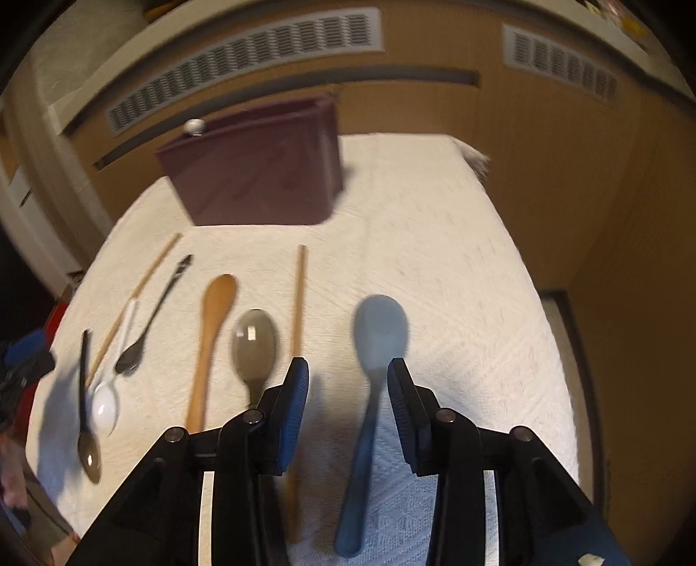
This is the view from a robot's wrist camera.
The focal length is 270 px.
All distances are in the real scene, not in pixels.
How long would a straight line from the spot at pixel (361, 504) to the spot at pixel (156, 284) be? approximately 25.5 centimetres
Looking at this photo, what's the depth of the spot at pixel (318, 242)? approximately 22.1 centimetres
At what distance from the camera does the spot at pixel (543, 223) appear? approximately 46.6 centimetres
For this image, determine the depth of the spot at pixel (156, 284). approximately 21.9 centimetres
